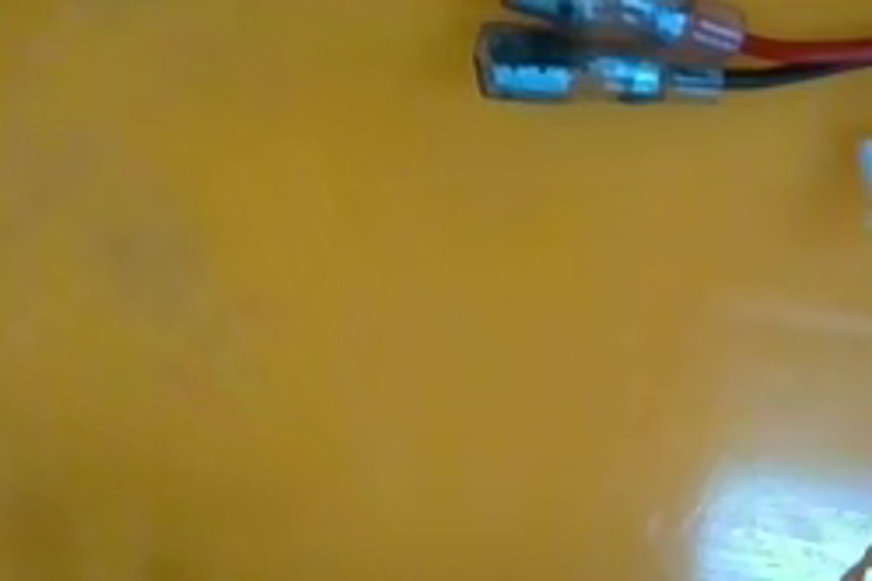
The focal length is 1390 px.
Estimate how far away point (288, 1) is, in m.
0.127
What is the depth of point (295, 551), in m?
0.154
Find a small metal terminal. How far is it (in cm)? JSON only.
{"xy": [502, 61], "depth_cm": 12.2}
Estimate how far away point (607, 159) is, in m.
0.133
